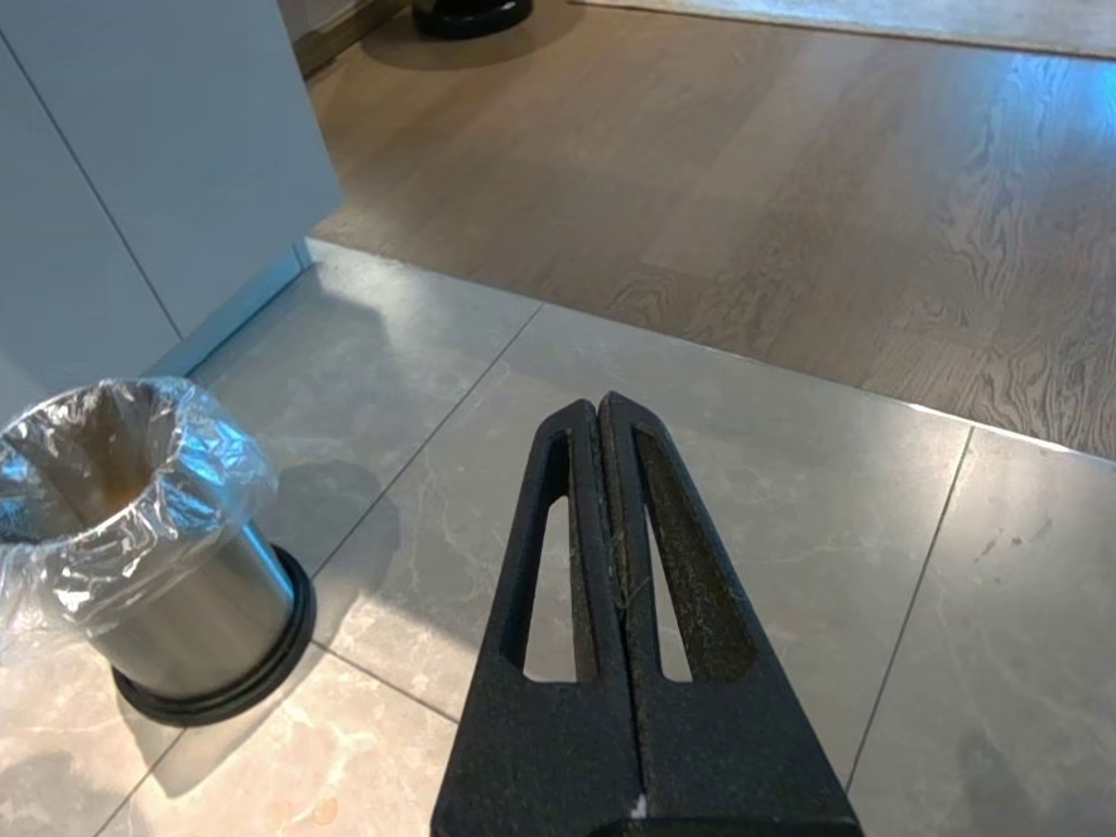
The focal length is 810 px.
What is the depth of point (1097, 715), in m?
0.709
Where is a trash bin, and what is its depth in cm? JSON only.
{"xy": [111, 551], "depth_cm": 62.3}
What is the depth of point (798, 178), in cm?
129.1
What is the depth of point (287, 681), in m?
0.845
